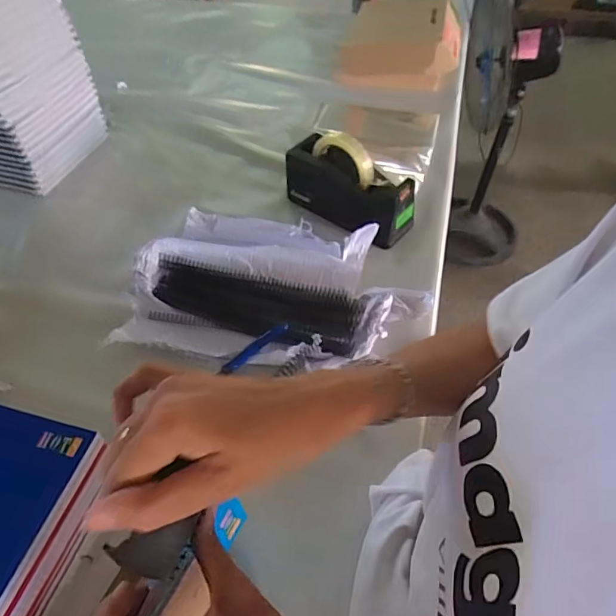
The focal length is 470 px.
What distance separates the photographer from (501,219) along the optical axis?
1753 millimetres

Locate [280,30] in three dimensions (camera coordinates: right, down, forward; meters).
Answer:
(-0.071, -0.715, 1.210)

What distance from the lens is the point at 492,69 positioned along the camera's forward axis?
4.472 feet

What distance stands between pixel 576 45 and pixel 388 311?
2.364m

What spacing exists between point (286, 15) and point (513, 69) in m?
0.619

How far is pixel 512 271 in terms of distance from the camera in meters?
1.617

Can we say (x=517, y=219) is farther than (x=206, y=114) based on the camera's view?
Yes

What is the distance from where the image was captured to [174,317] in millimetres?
614

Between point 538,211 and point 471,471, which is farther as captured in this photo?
point 538,211

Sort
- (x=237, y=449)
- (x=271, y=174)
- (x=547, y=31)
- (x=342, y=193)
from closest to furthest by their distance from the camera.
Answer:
(x=237, y=449) → (x=342, y=193) → (x=271, y=174) → (x=547, y=31)

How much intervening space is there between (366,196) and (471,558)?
0.527 m

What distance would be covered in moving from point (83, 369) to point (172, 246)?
0.204 m

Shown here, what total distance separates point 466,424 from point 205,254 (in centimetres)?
48.2

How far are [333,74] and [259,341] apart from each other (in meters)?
0.707

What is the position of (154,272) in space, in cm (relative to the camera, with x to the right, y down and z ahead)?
(-20.9, -4.8, 64.0)

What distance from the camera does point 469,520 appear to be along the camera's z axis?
25.3 centimetres

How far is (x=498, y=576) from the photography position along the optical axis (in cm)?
22.4

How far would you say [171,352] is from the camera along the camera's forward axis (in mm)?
582

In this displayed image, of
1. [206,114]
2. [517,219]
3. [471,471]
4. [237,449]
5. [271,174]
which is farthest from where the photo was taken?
[517,219]

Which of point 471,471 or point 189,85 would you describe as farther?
point 189,85

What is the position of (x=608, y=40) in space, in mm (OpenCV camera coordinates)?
(1428, -1269, 2236)

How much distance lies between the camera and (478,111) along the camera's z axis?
4.275ft

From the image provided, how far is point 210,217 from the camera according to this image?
2.307ft
